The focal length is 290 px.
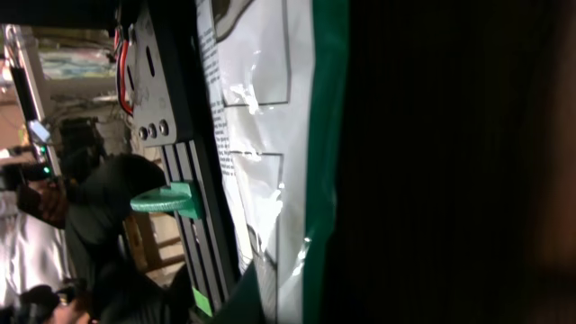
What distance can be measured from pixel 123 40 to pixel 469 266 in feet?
0.60

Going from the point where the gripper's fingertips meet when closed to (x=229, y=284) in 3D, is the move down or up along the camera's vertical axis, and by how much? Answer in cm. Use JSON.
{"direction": "down", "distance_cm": 3.8}

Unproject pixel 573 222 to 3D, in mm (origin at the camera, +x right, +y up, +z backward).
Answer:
(61, -13, -62)

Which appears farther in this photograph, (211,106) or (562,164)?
(211,106)

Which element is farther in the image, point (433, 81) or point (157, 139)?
point (157, 139)

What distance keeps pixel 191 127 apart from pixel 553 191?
5.46 inches

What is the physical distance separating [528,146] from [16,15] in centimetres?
22.1

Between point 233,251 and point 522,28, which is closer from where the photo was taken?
point 522,28

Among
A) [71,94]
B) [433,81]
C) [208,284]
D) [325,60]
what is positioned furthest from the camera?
[71,94]

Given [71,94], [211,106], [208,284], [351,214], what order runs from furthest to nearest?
[71,94] > [208,284] > [211,106] > [351,214]

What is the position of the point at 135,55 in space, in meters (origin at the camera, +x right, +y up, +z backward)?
(-0.082, 0.057, -0.158)

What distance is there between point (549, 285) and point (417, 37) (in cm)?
6.7

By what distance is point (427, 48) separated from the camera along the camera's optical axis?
73 mm

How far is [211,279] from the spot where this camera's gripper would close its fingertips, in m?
0.11

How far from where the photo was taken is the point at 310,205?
54 millimetres

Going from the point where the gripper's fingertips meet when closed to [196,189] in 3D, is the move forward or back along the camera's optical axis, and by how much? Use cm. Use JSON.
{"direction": "forward", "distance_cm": 7.1}

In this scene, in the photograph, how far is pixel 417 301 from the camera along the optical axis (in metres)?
0.09

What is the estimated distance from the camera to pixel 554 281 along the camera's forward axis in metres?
0.07

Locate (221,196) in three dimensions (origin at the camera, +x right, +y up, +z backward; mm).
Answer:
(-35, -20, -162)

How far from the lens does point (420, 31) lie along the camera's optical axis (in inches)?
2.90

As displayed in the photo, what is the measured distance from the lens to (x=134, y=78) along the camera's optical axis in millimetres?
166

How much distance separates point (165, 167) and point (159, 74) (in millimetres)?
69

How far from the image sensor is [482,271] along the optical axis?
0.08 metres

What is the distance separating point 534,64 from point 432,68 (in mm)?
20

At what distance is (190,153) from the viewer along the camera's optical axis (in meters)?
0.16

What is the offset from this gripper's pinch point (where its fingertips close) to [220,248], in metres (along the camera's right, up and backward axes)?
(-0.037, -0.015, -0.072)

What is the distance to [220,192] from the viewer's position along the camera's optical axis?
0.16 meters
